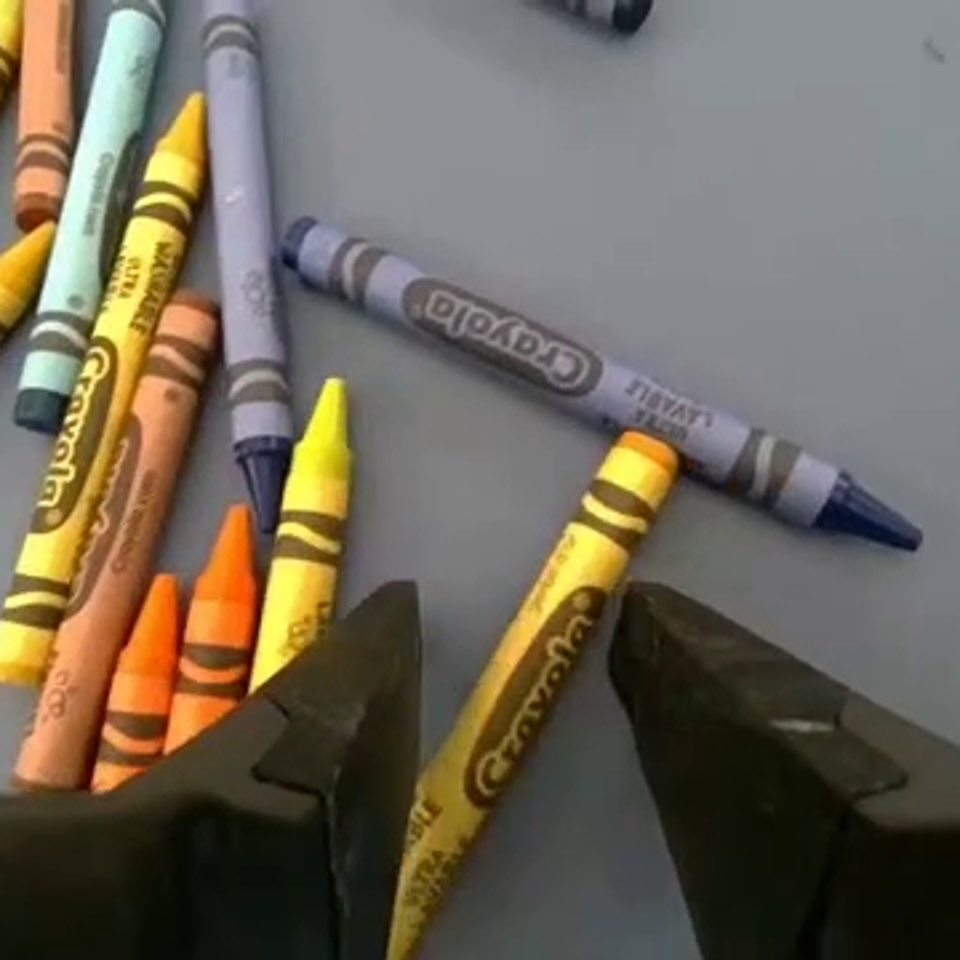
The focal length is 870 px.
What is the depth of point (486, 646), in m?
0.110
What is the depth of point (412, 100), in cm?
13.4
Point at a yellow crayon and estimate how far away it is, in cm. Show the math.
Pixel: (161, 225)
Edges: (8, 680), (202, 98)
Span in pixels = √((202 − 8)² + (680 − 98)²) = 613 px
True span ≈ 9.1 cm
Distance from the camera = focal length × true span ÷ span in pixels = 870 × 9.1 ÷ 613 = 12.9 cm
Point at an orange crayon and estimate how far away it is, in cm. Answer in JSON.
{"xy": [214, 668], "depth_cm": 10.9}
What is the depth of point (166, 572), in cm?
11.9
